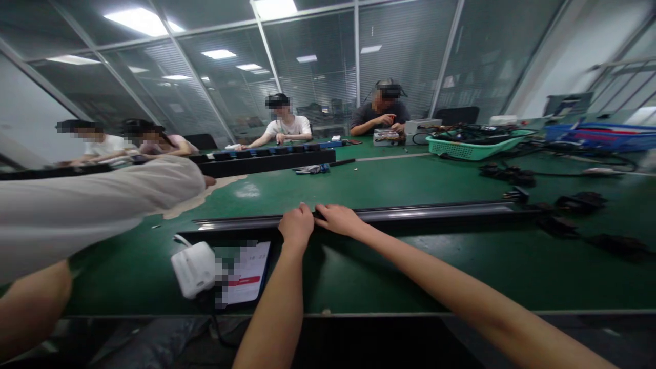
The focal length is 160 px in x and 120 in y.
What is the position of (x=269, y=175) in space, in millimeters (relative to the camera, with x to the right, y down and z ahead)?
(-316, -99, 835)

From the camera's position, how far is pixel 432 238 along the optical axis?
0.41 meters

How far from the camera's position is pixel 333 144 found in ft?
3.98

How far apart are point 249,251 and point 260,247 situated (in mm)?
24

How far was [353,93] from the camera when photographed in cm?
451.5

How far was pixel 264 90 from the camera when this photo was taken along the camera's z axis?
5737mm

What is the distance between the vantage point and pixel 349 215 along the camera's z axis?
342 millimetres

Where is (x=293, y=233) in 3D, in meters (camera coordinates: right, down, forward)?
(-0.073, 0.112, 0.312)

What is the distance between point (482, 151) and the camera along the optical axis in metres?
0.70

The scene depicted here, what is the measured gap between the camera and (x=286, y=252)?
0.942 feet

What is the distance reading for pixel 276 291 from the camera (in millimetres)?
249

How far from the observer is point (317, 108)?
12.288 ft

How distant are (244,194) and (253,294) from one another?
1.631ft

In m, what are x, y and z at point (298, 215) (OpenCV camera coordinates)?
(-0.068, 0.074, 0.345)

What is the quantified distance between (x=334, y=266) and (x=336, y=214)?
14.6 centimetres

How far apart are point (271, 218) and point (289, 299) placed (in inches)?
11.01

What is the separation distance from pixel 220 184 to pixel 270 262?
0.65 meters
